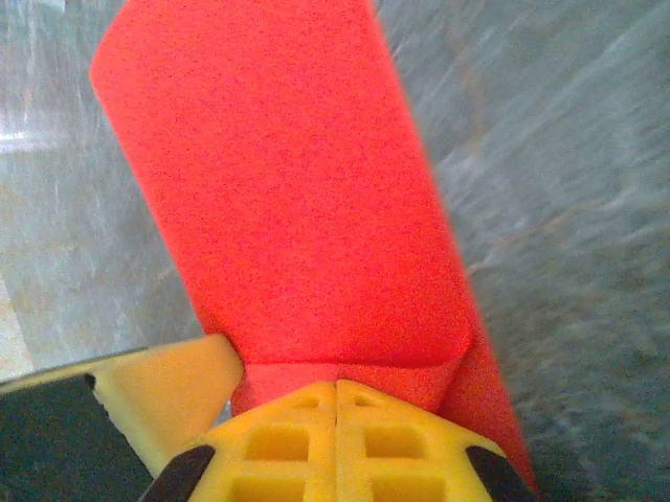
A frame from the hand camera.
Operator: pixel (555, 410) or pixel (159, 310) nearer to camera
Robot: pixel (555, 410)
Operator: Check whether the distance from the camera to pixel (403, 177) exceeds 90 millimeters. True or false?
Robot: False.
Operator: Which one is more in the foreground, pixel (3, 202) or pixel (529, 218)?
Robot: pixel (529, 218)
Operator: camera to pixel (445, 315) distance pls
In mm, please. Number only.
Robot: 71
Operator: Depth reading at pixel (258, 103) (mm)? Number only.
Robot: 89
